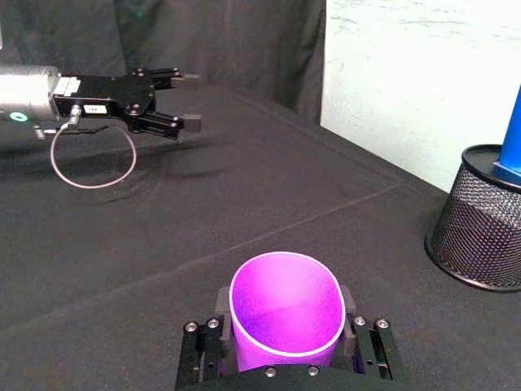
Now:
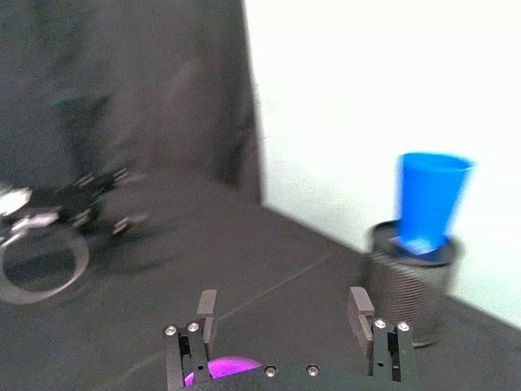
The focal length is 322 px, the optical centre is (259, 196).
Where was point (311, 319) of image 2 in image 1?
[370, 246]
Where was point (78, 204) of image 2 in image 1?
[132, 96]
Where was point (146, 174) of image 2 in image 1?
[201, 90]
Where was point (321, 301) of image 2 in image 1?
[383, 230]
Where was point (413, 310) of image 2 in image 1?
[502, 249]
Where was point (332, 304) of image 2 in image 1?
[396, 234]
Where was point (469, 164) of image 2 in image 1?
out of view
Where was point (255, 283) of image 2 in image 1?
[310, 203]
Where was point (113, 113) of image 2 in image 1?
[170, 18]
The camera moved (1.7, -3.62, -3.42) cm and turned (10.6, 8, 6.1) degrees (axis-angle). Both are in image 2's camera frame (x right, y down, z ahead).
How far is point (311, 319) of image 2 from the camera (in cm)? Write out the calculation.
Match in image 1: (370, 246)
Lens distortion: small
Corrected for the turn = (370, 246) rotated by (-10.6, -8, -6.1) degrees = (333, 296)
Disparity in y = 296 - 319 = -23 px
Pixels from centre = 296 - 196 = 100 px
Depth = (focal length * move down - pixels from centre * move ahead) / disparity = (322 * (-3.62) - 100 * (-3.42)) / (-23) = (-1165.64 - (-342)) / (-23) = -823.64 / (-23) = 35.8 cm
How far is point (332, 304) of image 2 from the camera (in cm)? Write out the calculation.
Match in image 1: (396, 234)
Lens distortion: small
Corrected for the turn = (396, 234) rotated by (-10.6, -8, -6.1) degrees = (356, 280)
Disparity in x = 356 - 332 = 24 px
Pixels from centre = 356 - 259 = 97 px
Depth = (focal length * move right - pixels from centre * move ahead) / disparity = (322 * 1.7 - 97 * (-3.42)) / 24 = (547.4 - (-331.74)) / 24 = 879.14 / 24 = 36.6 cm
